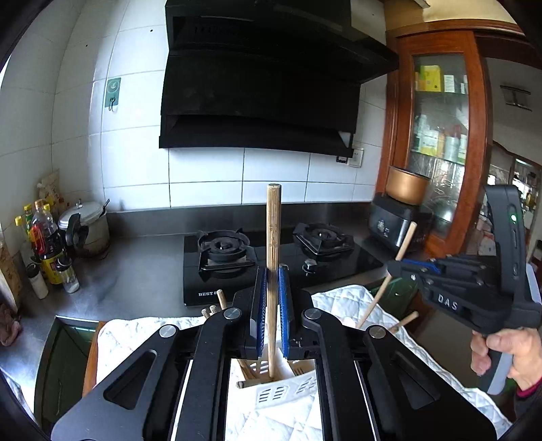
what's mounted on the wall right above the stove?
a black range hood
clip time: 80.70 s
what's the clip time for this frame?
80.70 s
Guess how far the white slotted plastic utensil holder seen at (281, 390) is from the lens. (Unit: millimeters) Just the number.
221
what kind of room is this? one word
kitchen
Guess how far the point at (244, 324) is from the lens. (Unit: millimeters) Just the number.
77
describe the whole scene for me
A kitchen with a two-burner stove on a dark counter, a black range hood and white wall tiles behind it. In front, a white holder with wooden utensils sits on a patterned white cloth, and a black gripper reaches in from the bottom. Bottles and a silver pot are on the left, a wood-framed glass cabinet is on the right, and a hand is visible by another black device at the right edge.
